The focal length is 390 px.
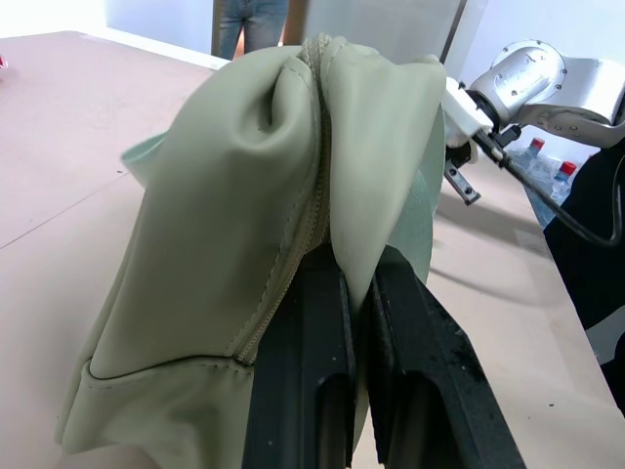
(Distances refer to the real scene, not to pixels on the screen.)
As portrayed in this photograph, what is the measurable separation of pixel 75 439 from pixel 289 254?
0.095 meters

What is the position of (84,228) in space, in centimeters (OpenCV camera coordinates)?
(-16.1, -0.5, 26.9)

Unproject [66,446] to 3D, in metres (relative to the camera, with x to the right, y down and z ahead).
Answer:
(-0.081, 0.069, 0.124)

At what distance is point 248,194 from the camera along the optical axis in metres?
0.083

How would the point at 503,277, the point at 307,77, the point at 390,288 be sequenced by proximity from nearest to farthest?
the point at 390,288, the point at 307,77, the point at 503,277

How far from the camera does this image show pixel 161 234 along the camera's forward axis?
84 millimetres

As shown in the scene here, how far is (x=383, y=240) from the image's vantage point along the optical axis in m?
0.073

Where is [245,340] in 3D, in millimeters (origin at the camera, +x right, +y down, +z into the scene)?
(-18, 27, 100)

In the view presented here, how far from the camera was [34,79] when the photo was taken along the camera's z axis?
0.460 meters

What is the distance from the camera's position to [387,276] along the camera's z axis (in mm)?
70

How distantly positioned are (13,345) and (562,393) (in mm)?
315

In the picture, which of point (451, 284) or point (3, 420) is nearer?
point (3, 420)

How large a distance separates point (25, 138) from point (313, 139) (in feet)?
1.237

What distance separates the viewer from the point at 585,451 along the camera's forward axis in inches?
8.33

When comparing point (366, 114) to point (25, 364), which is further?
point (25, 364)

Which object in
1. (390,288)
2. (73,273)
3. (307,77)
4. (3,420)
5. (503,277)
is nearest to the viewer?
(390,288)

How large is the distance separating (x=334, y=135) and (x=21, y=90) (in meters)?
0.497

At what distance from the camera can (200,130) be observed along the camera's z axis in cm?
8.1

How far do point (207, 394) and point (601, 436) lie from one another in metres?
0.237

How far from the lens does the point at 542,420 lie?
0.224 meters

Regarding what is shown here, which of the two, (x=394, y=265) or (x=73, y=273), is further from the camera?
(x=73, y=273)

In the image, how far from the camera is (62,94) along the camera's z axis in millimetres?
442
